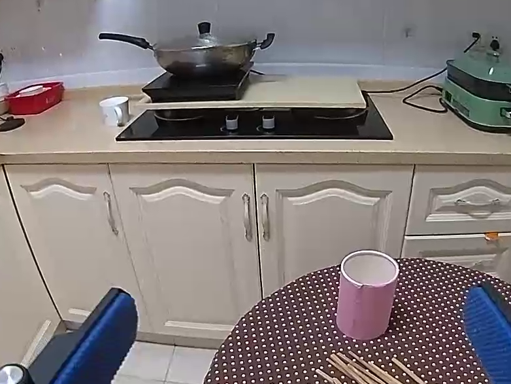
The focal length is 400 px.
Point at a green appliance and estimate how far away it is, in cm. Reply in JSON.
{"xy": [492, 95], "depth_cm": 104.3}
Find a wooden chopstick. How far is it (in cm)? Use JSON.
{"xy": [412, 375], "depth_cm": 48.0}
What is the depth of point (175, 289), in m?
1.182
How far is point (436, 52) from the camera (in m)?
1.404
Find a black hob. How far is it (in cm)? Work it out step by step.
Location: (180, 124)
Endpoints: (136, 117), (381, 116)
Size in the image = sqrt((381 - 136)^2 + (117 - 116)^2) = 245 px
True size ≈ 75.4 cm
Depth = focal length * true size / size in the image = 400 * 75.4 / 245 = 123.1 cm
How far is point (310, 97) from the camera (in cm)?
110.6
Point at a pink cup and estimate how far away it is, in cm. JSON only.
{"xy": [357, 313], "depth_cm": 52.7}
